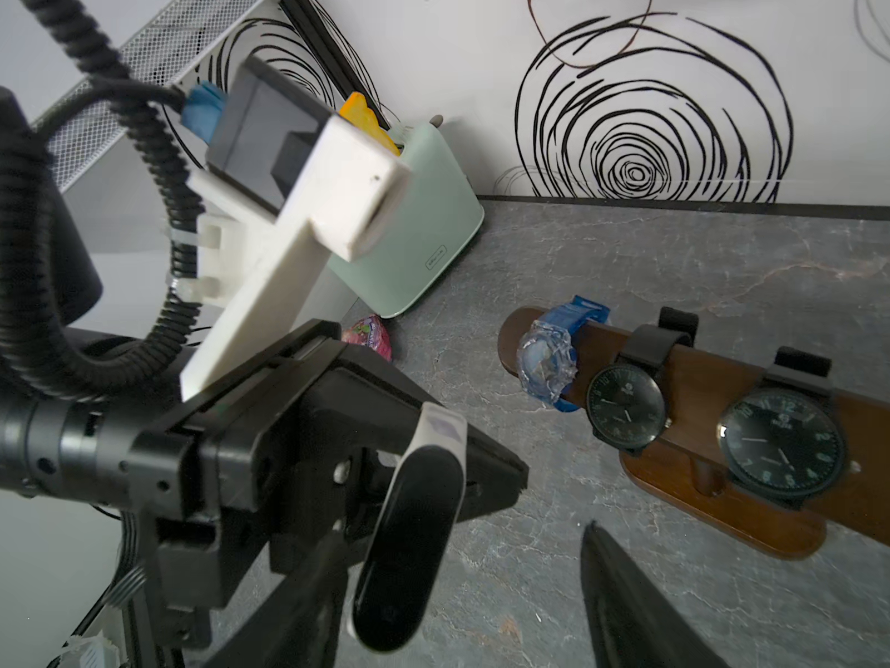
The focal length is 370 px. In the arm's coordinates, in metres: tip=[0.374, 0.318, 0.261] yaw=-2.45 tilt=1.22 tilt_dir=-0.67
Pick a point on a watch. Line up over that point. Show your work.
Watch: pixel (409, 532)
Going straight down, the gripper lands at: (639, 627)
Gap right in the image ~ -0.012 m
Gap up in the image ~ 0.002 m
Image right, in the arm's axes = (cos(yaw), sin(yaw)) = (cos(-2.45), sin(-2.45)) = (-0.770, -0.638)
Image up, in the arm's axes = (-sin(yaw), cos(yaw)) = (0.638, -0.770)
Move = gap right * image right + gap up * image up = -0.012 * (-0.770, -0.638) + 0.002 * (0.638, -0.770) = (0.011, 0.006) m
New position = tip + move = (0.374, 0.318) + (0.011, 0.006) = (0.385, 0.324) m
Distance to move = sqrt(0.011**2 + 0.006**2) = 0.013 m
Lined up already (within 0.02 m)? 0.013 < 0.02, so yes
